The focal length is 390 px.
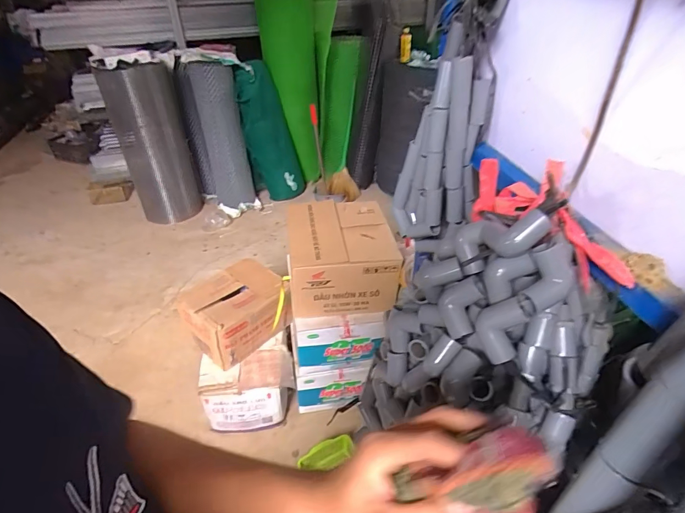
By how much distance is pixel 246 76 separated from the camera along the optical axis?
2556mm

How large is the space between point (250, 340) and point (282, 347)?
0.477 feet

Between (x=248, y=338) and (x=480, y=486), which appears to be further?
(x=248, y=338)

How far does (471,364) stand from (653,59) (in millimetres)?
371

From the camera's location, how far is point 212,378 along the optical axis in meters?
1.464

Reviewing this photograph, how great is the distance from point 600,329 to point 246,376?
1.269 meters

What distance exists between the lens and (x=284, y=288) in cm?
154.9

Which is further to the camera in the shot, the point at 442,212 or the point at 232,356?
the point at 232,356

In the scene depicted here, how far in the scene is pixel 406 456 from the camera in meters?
0.286

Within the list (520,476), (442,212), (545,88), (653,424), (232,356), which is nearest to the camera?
(520,476)

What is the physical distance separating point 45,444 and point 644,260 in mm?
500

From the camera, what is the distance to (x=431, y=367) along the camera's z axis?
18.77 inches

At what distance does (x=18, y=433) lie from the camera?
208 mm

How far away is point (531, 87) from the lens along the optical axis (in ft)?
1.868

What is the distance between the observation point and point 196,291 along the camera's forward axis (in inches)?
60.30

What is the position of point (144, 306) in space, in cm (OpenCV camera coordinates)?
(-104.0, 26.2, 206.8)

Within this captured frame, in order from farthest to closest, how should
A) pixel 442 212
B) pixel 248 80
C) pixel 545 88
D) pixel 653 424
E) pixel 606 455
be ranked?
pixel 248 80 > pixel 442 212 > pixel 545 88 > pixel 606 455 > pixel 653 424

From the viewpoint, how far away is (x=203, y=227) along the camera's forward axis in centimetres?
264.4

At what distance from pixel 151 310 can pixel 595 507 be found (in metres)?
2.115

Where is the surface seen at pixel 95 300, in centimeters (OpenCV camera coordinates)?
(-132.2, 23.4, 210.7)

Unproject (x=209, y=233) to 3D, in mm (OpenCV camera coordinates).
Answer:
(-875, -150, 2590)

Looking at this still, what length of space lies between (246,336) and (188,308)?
0.243 metres

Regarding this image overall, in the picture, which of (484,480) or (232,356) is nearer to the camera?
(484,480)
